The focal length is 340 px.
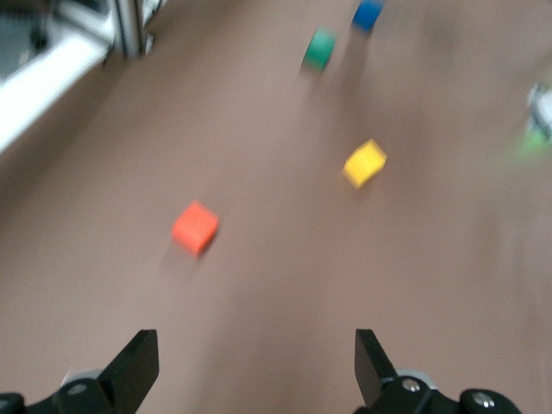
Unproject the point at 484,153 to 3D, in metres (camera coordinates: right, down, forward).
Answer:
(0.496, -0.139, 0.800)

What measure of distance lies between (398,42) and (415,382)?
0.952m

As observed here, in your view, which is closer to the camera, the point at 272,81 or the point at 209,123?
the point at 209,123

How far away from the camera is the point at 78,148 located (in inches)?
21.26

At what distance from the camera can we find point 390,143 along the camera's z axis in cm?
72.8

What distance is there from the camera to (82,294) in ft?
1.527

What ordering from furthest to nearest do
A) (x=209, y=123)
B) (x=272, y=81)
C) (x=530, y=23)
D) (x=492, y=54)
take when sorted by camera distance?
1. (x=530, y=23)
2. (x=492, y=54)
3. (x=272, y=81)
4. (x=209, y=123)

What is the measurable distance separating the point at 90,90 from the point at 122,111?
6.7 cm

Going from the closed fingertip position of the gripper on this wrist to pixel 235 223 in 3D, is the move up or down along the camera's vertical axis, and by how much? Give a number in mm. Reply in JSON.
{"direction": "up", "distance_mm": 40}

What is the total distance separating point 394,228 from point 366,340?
0.547m

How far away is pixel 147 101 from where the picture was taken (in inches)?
23.85

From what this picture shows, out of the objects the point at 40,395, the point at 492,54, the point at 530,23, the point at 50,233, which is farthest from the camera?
the point at 530,23

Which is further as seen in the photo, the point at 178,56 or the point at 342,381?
the point at 178,56

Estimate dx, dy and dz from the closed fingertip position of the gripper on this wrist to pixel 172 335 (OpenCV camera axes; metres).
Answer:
(-0.143, 0.116, 0.313)

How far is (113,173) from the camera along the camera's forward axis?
54.1cm

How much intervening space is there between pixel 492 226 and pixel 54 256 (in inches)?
32.31

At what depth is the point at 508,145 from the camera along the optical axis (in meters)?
0.834

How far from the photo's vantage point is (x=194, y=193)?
566 millimetres

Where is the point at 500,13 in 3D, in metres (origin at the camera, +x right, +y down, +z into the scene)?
(0.716, -0.637, 1.070)

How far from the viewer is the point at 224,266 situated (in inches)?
21.03

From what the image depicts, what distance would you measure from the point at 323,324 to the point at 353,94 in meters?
0.504

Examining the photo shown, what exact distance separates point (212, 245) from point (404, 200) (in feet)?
1.298

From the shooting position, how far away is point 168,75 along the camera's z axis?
639mm

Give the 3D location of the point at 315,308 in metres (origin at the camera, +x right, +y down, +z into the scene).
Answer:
(0.060, 0.160, 0.548)

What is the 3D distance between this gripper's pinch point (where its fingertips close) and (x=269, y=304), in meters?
0.377

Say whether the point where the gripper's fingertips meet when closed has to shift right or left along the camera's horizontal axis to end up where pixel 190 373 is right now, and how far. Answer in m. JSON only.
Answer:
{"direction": "left", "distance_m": 0.114}

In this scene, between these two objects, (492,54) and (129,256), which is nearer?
(129,256)
